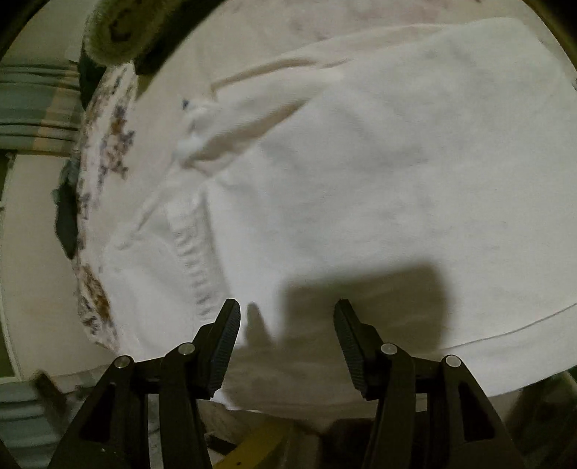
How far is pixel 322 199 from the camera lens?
11.5 cm

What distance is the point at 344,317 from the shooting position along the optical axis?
9.7 centimetres

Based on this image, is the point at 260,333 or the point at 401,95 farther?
the point at 260,333

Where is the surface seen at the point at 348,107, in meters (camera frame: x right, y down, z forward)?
(0.031, -0.066, 0.102)

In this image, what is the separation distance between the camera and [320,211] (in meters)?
0.116

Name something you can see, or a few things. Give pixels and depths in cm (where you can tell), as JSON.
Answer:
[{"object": "bed", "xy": [114, 117]}, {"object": "pants", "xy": [380, 188], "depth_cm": 10.2}, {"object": "folded green towel", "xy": [114, 28]}, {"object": "ribbed waistband", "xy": [193, 262]}]

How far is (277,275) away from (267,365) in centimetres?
6.9

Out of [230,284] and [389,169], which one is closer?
[389,169]

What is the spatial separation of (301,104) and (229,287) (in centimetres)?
12.5

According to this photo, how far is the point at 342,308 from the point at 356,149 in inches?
3.08

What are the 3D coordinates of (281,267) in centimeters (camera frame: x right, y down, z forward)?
(-0.4, 1.9, 13.1)

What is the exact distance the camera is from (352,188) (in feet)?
0.354

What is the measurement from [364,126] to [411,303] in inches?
3.59

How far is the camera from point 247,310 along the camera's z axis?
14.3 centimetres

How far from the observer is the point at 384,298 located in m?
0.105

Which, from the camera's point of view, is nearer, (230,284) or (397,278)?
(397,278)

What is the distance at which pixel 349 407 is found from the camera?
114 mm

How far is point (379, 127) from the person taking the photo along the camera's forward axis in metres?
0.097
